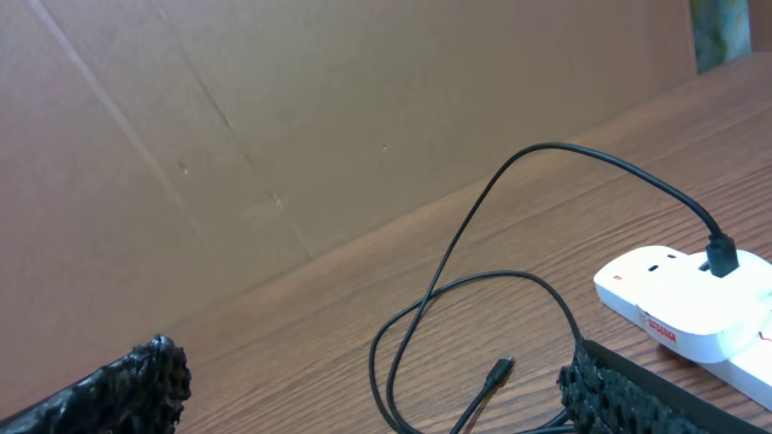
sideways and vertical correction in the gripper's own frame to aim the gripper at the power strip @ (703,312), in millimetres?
right: 181 millimetres, down: 70 millimetres
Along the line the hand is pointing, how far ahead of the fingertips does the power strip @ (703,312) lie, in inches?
about 4.2 inches
